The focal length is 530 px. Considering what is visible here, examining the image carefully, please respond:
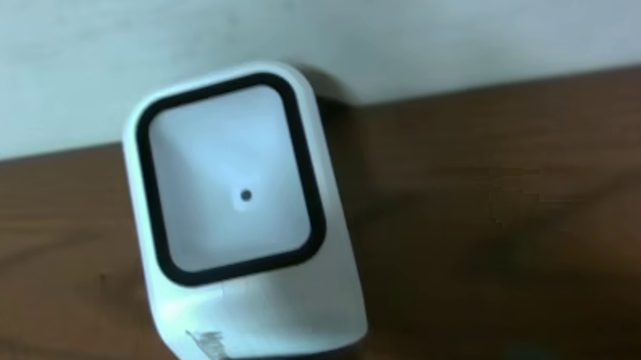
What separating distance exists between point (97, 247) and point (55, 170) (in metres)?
0.073

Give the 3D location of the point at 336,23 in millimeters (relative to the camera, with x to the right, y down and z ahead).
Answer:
(7, -80, 274)

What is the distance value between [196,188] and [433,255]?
13.2 centimetres

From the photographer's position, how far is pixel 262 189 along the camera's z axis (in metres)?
0.216

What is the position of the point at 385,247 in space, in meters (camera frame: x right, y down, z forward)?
(0.033, 0.036, 0.284)

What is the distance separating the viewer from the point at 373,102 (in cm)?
33.1

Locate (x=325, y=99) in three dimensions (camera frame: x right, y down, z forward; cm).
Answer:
(0.2, -4.9, 32.4)

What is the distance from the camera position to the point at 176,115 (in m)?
0.231

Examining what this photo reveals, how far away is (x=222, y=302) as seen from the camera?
0.211 m

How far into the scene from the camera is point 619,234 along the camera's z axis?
276 millimetres

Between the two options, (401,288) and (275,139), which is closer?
(275,139)

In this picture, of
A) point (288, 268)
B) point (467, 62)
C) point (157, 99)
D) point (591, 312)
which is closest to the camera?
point (288, 268)

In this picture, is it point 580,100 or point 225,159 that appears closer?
point 225,159

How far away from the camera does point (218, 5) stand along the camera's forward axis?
258 mm

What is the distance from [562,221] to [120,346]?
0.241 meters

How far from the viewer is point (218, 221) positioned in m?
0.215

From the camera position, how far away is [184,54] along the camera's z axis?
283 mm

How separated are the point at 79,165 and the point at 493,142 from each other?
25.9 cm

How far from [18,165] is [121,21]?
0.153 metres

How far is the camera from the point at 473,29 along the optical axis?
28.9 cm

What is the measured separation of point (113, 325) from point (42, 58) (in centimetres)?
15.3

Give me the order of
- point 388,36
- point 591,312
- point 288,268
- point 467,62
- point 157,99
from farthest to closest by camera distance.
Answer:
point 467,62 → point 388,36 → point 591,312 → point 157,99 → point 288,268

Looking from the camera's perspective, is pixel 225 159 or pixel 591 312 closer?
pixel 225 159
